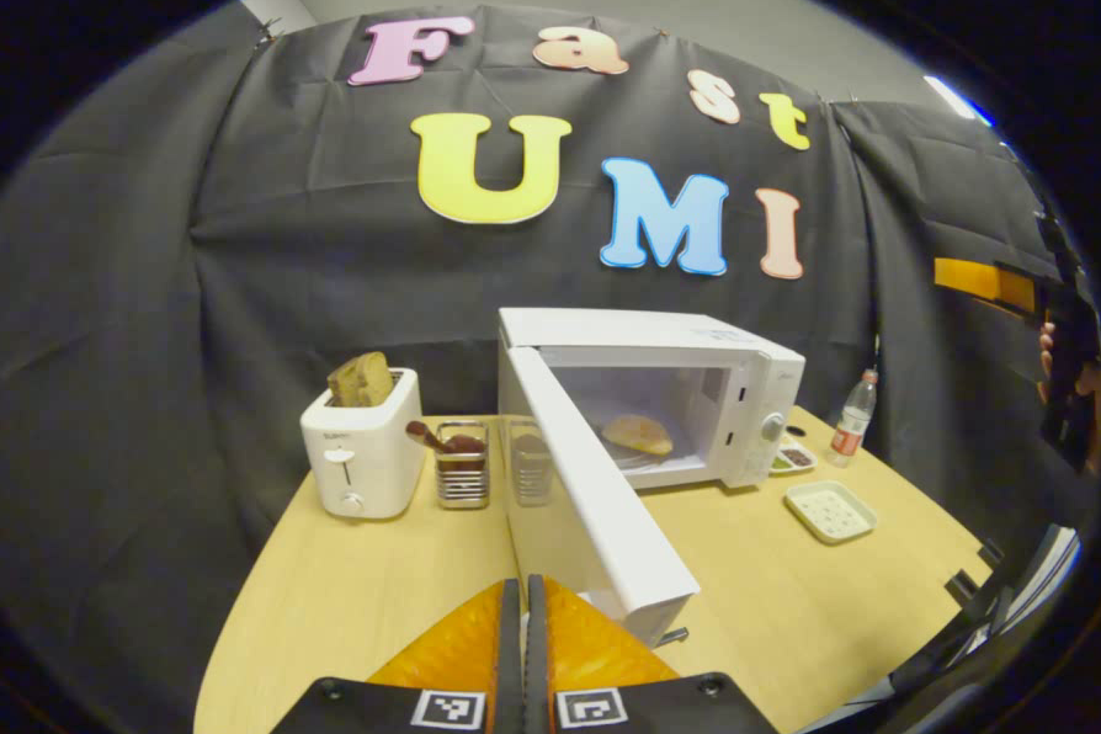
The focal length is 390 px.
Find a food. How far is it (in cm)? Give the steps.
Location: (637, 432)
Endpoints: (606, 425), (672, 442)
Apparent size = sqrt((672 - 606)^2 + (442 - 425)^2) = 68 px
Real size: about 11.6 cm
Depth = focal length * real size / apparent size = 390 * 11.6 / 68 = 66.5 cm
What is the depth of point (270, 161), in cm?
53.0
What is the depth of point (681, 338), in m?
0.50
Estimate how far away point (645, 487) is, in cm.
59.3
